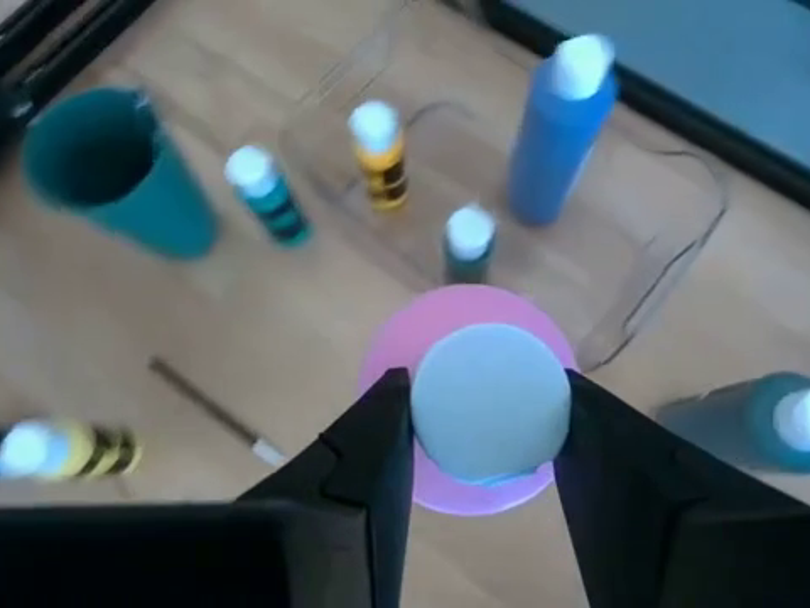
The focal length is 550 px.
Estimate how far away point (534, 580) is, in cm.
36.8
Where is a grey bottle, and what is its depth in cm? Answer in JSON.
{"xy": [777, 428], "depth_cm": 25.8}
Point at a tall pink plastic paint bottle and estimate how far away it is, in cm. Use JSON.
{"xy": [476, 424], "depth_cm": 8.7}
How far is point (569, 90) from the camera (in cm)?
30.1
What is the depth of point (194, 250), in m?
0.42
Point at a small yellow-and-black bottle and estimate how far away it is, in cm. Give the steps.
Location: (380, 156)
Edge pixels: (357, 160), (401, 150)
Size in the image = √((401 − 357)² + (160 − 150)²) = 45 px
Real size ≈ 3.1 cm
Depth = focal length × real size / size in the image = 550 × 3.1 / 45 = 37.9 cm
